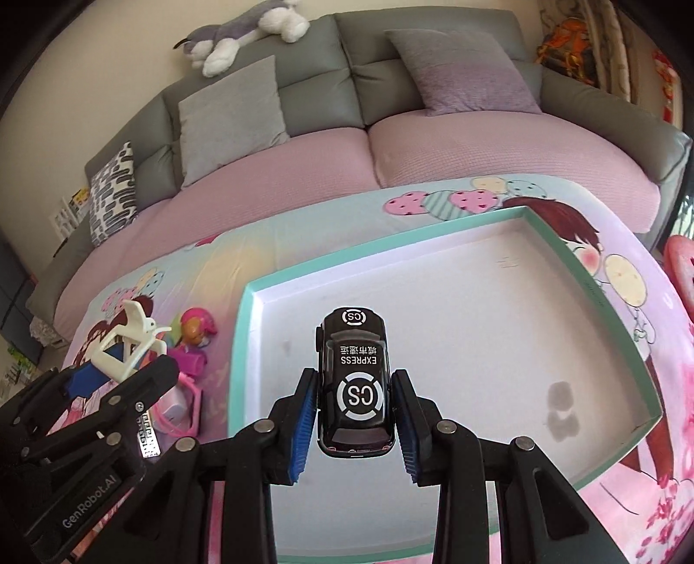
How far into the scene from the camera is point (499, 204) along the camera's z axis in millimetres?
264

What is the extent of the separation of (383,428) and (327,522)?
103 millimetres

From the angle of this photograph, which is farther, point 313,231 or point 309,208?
point 309,208

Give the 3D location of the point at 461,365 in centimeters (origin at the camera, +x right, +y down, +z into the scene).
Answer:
(7.6, 4.1, 17.3)

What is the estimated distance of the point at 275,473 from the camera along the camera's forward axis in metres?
0.07

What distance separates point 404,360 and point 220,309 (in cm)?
20.9

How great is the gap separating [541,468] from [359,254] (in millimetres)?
212

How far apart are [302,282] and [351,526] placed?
208mm

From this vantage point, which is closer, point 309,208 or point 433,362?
point 433,362

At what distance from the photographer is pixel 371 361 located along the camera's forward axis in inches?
4.32

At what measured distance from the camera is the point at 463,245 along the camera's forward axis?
23.9cm

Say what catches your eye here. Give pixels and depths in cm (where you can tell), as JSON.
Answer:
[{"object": "black toy car", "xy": [354, 382], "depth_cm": 10.3}, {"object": "red stool", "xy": [681, 265]}, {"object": "tray", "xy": [243, 347], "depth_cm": 20.6}]

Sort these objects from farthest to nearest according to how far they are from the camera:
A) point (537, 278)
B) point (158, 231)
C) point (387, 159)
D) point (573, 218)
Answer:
point (158, 231), point (387, 159), point (573, 218), point (537, 278)

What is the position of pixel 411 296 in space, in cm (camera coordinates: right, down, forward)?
(5.0, -0.9, 22.0)

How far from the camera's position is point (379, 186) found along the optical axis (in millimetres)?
443

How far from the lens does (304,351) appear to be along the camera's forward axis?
0.21m

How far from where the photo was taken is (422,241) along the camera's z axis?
0.767 feet

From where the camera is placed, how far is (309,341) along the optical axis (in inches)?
8.59
